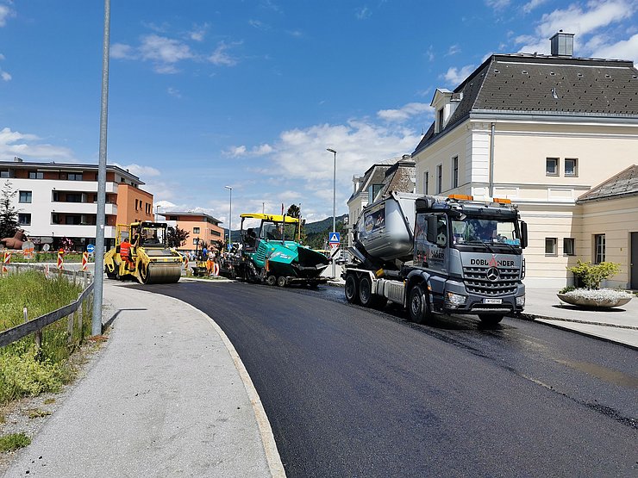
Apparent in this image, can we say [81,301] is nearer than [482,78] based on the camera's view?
Yes

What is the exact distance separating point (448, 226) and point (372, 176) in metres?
38.3

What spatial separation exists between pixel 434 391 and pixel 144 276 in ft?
65.2

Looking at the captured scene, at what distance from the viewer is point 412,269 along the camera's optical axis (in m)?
13.3

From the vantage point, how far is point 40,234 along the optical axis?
6097 cm

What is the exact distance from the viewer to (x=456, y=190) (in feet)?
81.7

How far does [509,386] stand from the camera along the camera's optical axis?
6.88 metres

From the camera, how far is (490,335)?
36.3 feet

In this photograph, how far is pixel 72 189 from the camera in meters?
61.1

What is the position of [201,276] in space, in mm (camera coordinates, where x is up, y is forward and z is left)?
(-2183, 30469, 6929)

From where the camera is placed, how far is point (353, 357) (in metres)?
8.37

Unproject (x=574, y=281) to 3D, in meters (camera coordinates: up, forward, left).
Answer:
(-1.88, 23.03, -11.38)

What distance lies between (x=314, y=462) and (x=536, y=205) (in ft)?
70.8

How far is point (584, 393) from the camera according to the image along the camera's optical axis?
6.64 m

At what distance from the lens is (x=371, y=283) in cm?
1570

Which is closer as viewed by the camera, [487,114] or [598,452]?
[598,452]

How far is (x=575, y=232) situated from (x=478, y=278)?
1449 centimetres

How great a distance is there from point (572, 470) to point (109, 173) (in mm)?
65716

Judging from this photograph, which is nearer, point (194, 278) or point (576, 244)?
point (576, 244)

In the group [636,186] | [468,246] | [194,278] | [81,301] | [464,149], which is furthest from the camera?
[194,278]

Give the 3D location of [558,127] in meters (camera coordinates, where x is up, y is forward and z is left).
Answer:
(5.04, 23.27, -10.76)

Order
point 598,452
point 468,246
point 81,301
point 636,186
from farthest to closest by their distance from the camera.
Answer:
point 636,186
point 468,246
point 81,301
point 598,452

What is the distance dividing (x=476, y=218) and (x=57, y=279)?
11119 mm
